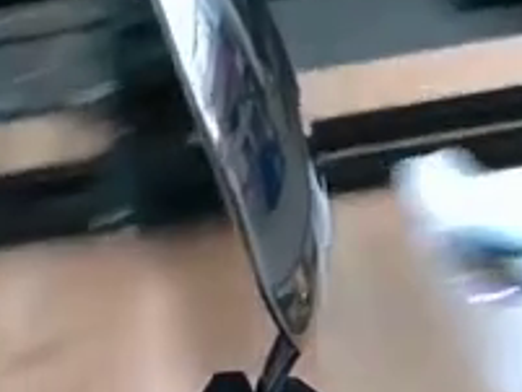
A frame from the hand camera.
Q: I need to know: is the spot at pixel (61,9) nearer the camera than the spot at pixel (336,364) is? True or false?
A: false
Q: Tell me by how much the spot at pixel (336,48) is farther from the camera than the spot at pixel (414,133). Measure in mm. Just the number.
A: 1912
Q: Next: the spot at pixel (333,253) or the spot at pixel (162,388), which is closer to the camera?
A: spot at pixel (162,388)
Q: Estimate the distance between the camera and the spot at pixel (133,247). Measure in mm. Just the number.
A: 589
